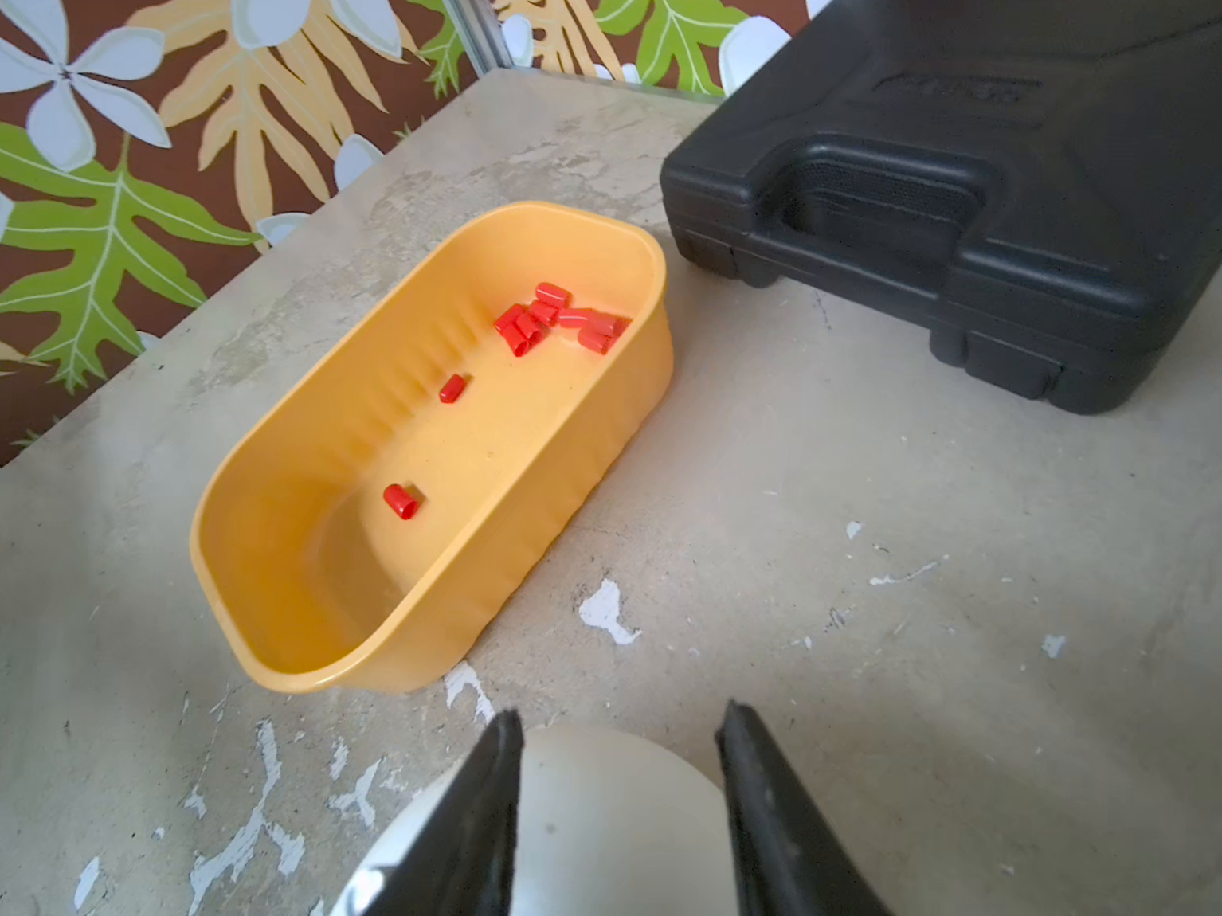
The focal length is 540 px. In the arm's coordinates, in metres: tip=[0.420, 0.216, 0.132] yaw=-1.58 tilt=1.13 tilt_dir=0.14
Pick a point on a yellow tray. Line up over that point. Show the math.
Yellow tray: at (350, 595)
Spot straight below the gripper: (724, 807)
Error right in the image ≈ -0.190 m
Error up in the image ≈ 0.091 m
Image right, in the arm's axes = (cos(yaw), sin(yaw)) = (cos(-1.58), sin(-1.58)) = (-0.009, -1.000)
Image up, in the arm's axes = (-sin(yaw), cos(yaw)) = (1.000, -0.009)
Move = error right * image right + error up * image up = -0.190 * (-0.009, -1.000) + 0.091 * (1.000, -0.009) = (0.093, 0.189) m
Target = tip + move = (0.420, 0.216) + (0.093, 0.189) = (0.513, 0.405) m
Distance to move = sqrt(0.093^2 + 0.189^2) = 0.211 m
Lined up to begin with (within 0.02 m)? 0.211 >= 0.02, so no
